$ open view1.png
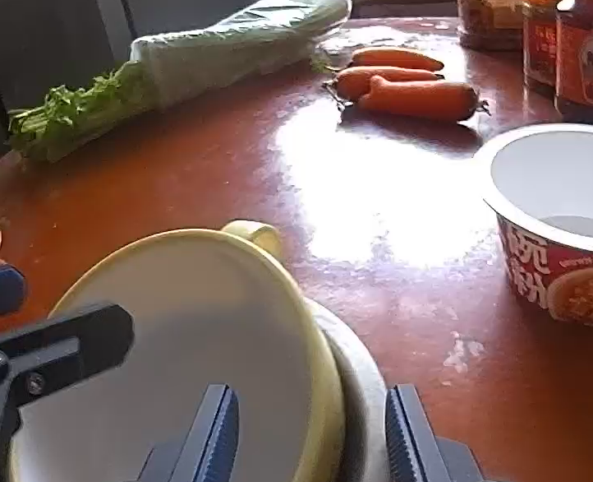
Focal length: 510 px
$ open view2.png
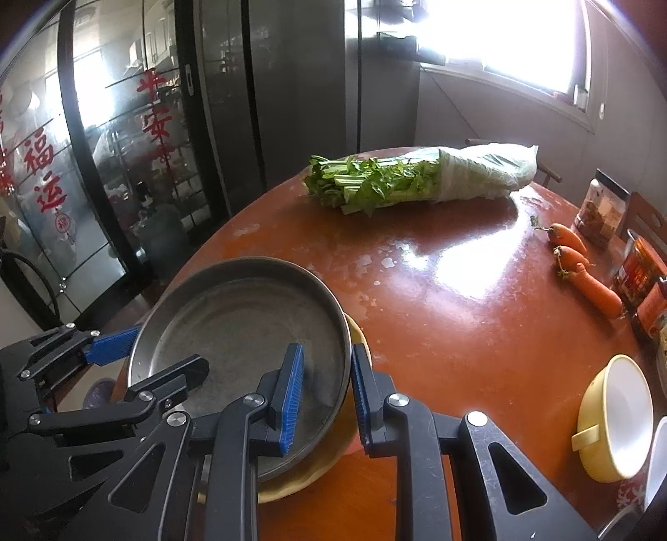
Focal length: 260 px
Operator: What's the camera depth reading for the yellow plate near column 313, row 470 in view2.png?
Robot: 3.7 inches.
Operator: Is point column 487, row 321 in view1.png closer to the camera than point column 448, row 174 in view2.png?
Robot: Yep.
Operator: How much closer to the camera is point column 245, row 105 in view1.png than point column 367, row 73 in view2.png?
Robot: 6.2 inches.
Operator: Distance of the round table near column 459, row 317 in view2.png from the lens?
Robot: 7.8 inches.
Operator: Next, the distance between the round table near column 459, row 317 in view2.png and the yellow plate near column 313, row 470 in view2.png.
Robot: 6.6 inches.
